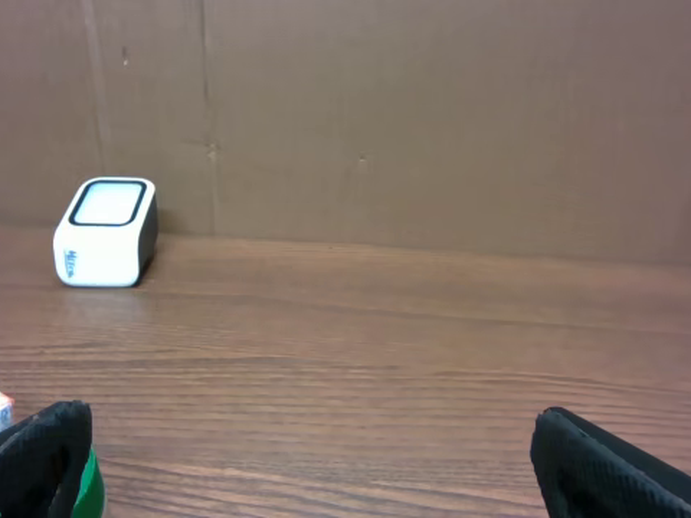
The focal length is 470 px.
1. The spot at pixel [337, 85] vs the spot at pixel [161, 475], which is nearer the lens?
spot at pixel [161, 475]
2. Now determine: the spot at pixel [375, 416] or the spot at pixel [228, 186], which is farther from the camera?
spot at pixel [228, 186]
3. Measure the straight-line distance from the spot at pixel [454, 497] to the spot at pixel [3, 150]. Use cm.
67.8
